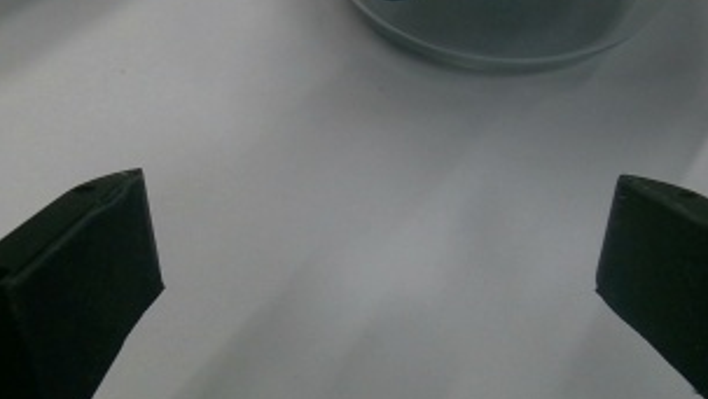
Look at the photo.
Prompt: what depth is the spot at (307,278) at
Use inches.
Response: Depth: 5.4 in.

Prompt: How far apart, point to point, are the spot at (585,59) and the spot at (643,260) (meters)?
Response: About 0.121 m apart.

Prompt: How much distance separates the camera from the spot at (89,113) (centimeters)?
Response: Roughly 16.7 cm from the viewpoint.

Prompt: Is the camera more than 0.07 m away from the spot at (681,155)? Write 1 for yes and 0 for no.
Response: 1

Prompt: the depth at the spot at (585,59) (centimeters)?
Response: It's about 18.5 cm away.

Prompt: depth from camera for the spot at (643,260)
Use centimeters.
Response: Roughly 8.6 cm from the viewpoint.

